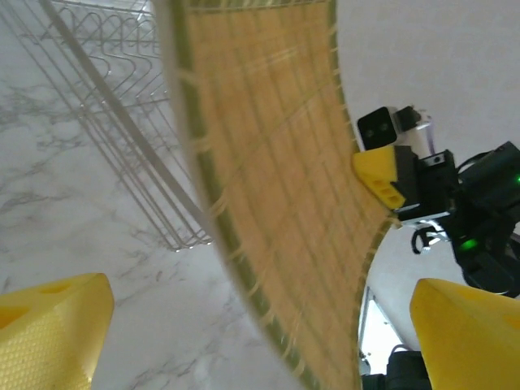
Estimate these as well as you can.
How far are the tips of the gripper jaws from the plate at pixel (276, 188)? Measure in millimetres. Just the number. 68
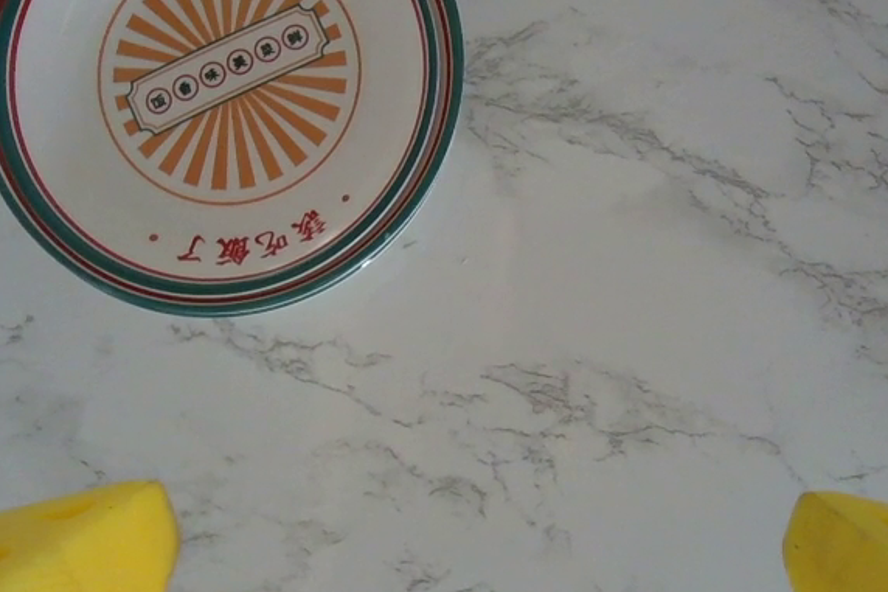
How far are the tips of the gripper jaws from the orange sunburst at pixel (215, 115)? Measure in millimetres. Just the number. 227
